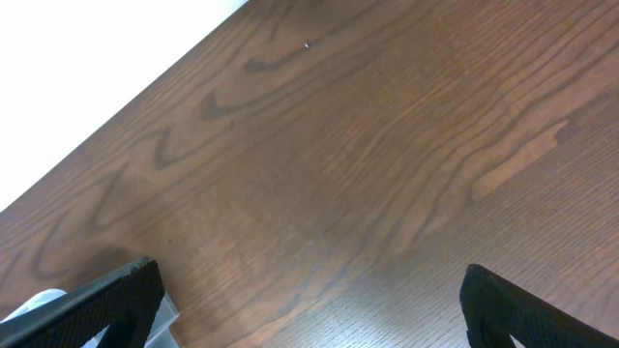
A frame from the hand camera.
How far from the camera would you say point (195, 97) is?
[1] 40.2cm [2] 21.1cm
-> 1
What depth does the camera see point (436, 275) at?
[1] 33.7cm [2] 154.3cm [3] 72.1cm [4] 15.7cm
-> 1
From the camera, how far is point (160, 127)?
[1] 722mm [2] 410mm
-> 2
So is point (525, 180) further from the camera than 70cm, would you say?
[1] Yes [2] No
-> 2
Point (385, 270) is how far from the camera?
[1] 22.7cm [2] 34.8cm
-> 2
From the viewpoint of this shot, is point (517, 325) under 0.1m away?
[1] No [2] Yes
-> 2
